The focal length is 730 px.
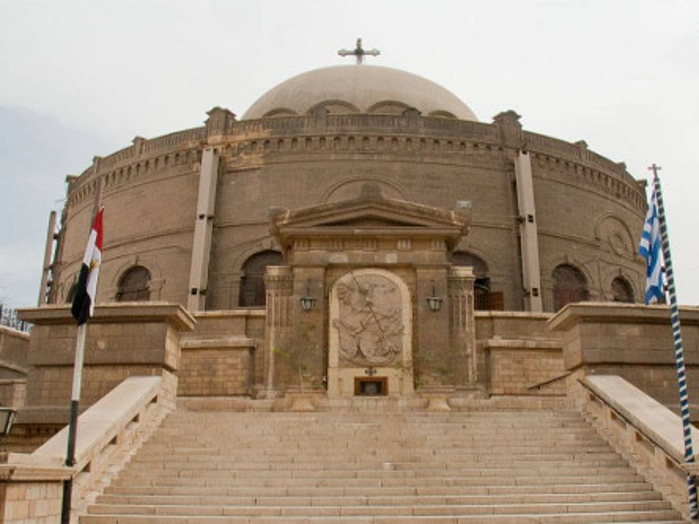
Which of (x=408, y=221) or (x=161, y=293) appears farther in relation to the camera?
(x=161, y=293)

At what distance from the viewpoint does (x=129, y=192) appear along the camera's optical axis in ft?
107

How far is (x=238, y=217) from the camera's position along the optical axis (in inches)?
1174

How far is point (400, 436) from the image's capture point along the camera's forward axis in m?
10.4

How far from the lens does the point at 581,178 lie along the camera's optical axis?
107 ft

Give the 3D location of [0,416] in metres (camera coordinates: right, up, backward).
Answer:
(-4.62, -2.05, -9.87)

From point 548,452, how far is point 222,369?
1072 centimetres

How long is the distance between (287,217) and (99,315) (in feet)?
20.1

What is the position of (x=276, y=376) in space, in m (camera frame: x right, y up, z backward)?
(-1.61, -2.53, -16.20)

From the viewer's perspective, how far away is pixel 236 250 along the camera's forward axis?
29289 millimetres

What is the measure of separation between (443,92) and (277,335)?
82.8ft

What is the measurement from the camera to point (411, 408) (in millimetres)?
13776

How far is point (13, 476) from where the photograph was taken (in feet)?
23.0

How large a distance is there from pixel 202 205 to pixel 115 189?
19.5 feet

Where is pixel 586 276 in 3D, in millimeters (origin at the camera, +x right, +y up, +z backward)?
(10062, -599, -30835)

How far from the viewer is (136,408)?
34.0 feet

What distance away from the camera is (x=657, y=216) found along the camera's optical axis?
33.3 feet

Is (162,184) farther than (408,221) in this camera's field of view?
Yes

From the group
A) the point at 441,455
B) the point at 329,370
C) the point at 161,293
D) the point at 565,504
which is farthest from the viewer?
the point at 161,293

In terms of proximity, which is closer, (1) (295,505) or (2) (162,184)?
(1) (295,505)

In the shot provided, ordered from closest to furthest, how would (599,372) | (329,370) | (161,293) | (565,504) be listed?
1. (565,504)
2. (599,372)
3. (329,370)
4. (161,293)

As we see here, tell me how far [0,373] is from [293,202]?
49.6ft

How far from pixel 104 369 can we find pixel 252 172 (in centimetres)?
1923
